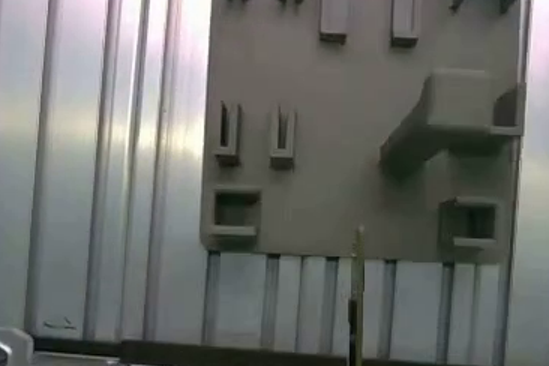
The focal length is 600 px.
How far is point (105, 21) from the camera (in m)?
0.395
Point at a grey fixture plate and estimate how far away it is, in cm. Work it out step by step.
Position in the image: (332, 38)
Edge pixels: (208, 83), (522, 99)
Size in the image = sqrt((522 - 208)^2 + (99 - 83)^2) = 314 px
True size ≈ 19.9 cm
Distance = focal length * true size / size in the image = 600 * 19.9 / 314 = 38.0 cm
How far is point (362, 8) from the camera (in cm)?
39.2
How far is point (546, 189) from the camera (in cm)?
40.5
